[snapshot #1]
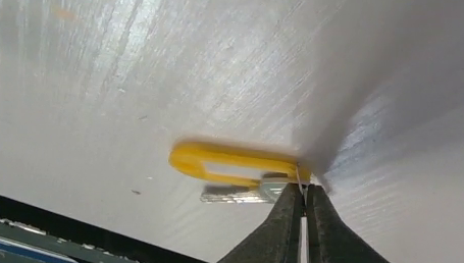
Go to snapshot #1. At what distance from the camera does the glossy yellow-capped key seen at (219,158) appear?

Roughly 5.8 in

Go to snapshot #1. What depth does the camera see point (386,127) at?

Roughly 4.5 in

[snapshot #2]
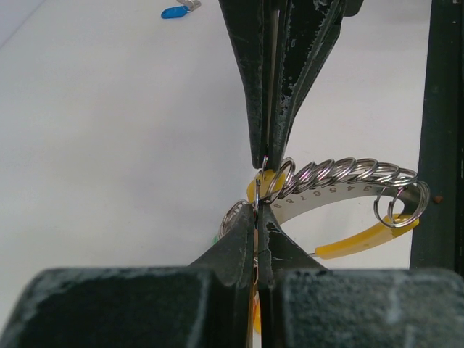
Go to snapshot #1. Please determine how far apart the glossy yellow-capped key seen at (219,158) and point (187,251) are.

Roughly 5.0 in

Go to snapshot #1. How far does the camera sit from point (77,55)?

Roughly 4.9 in

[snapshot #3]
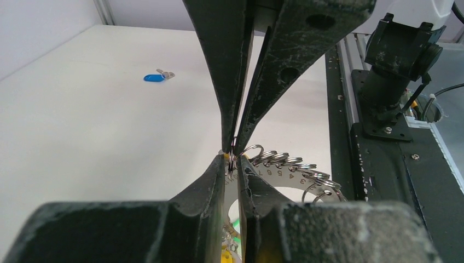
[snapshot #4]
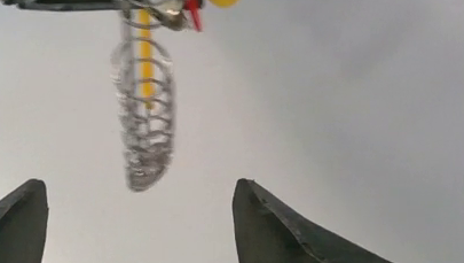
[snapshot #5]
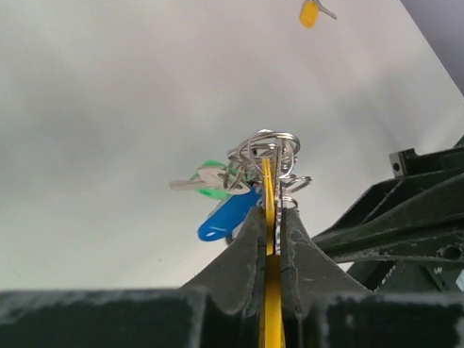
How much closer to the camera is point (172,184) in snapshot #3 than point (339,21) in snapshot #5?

10.8 in

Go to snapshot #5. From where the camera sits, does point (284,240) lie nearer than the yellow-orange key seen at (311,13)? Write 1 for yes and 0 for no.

1

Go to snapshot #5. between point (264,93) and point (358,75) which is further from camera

Point (358,75)

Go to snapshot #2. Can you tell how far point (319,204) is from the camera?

Roughly 5.5 in

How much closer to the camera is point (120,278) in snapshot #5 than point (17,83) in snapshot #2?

7.0 in

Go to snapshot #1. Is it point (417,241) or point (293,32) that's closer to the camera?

Point (293,32)

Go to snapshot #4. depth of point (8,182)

Roughly 14.7 in

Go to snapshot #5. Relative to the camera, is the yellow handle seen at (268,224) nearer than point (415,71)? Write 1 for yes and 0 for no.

1

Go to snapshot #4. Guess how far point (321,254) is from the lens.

Roughly 3.7 in

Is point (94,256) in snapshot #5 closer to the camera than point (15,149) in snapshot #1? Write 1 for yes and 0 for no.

0

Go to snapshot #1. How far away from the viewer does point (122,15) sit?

Roughly 4.2 in

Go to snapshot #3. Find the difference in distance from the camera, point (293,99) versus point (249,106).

Roughly 13.1 in

